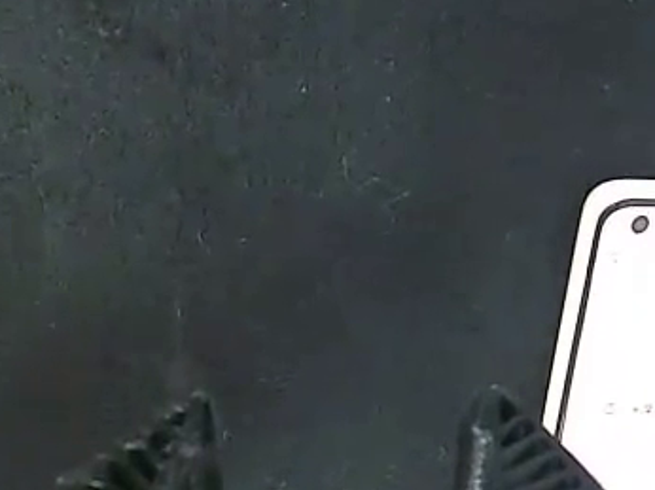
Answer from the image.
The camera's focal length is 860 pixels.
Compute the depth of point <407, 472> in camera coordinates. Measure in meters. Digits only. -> 0.260
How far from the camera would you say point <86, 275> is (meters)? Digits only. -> 0.223
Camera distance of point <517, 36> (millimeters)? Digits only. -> 225
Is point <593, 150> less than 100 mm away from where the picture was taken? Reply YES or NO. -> NO
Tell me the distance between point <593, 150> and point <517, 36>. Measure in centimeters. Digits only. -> 3.8
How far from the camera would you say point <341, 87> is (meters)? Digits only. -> 0.220
